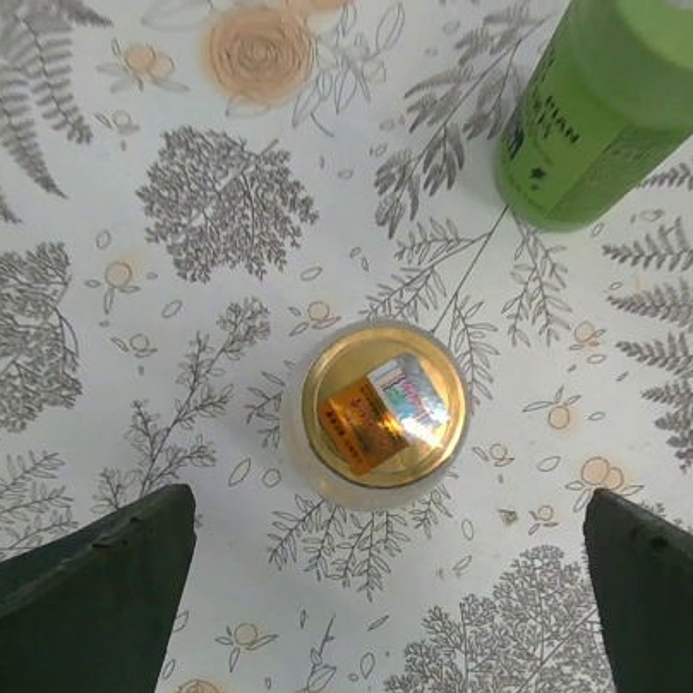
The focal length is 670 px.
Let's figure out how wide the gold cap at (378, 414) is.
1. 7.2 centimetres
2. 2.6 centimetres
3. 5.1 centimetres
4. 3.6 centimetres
4
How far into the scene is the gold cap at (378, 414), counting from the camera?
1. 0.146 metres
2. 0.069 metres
1
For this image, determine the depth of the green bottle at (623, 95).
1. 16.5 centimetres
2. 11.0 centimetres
1
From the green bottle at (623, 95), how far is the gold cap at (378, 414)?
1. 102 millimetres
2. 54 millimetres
1
